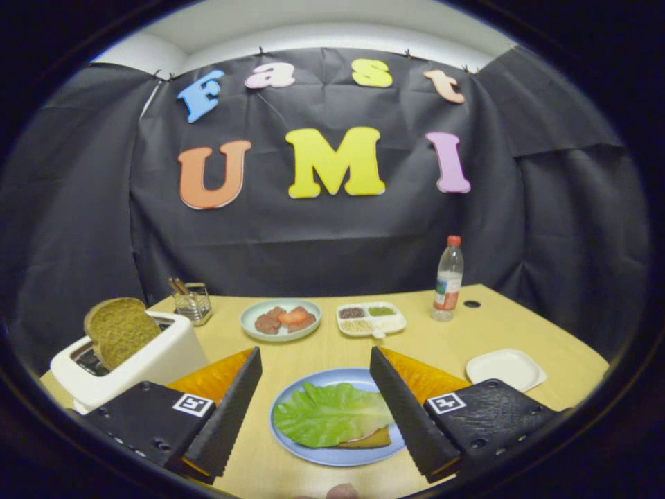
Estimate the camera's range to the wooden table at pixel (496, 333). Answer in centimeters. 38.4 centimeters
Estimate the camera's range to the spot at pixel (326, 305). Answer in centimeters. 66.3 centimeters
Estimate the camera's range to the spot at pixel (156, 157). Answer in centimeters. 66.0 centimeters
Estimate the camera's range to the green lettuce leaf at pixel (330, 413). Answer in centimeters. 21.3 centimeters
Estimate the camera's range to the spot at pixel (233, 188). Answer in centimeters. 75.4 centimeters
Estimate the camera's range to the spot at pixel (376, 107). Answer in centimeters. 73.8 centimeters
